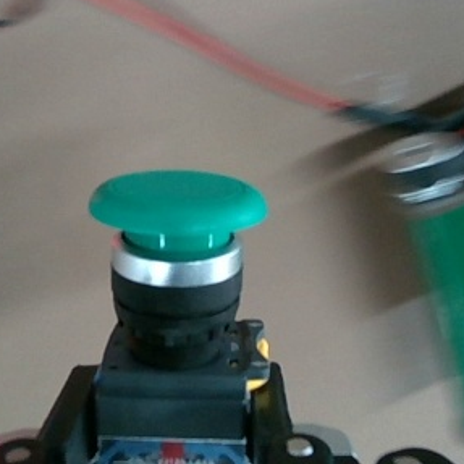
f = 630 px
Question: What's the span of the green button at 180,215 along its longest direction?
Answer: 37 millimetres

